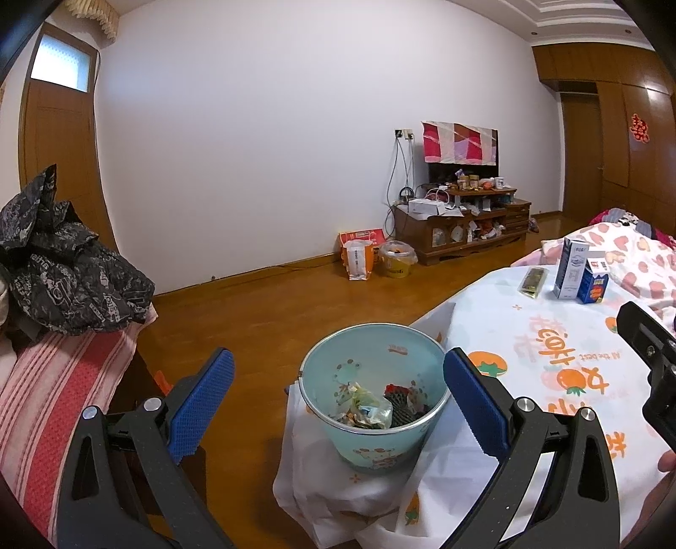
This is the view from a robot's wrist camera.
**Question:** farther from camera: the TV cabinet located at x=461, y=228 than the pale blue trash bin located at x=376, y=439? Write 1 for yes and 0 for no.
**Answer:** 1

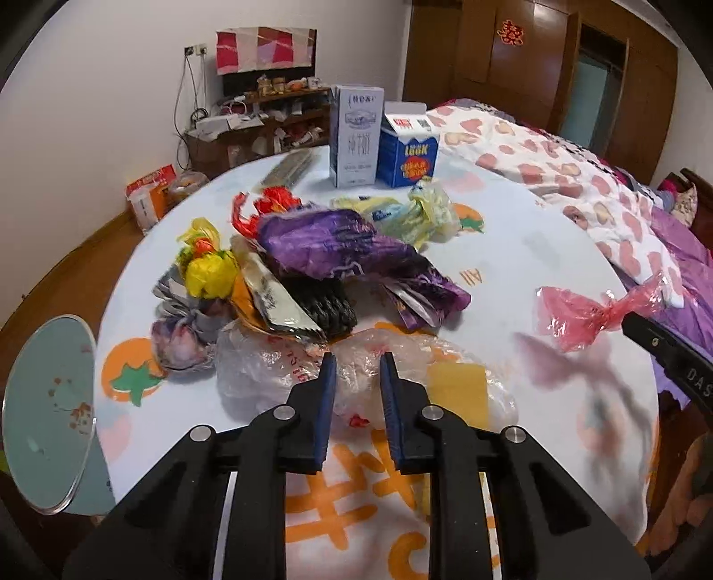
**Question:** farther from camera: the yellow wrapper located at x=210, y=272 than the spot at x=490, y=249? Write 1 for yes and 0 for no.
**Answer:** 0

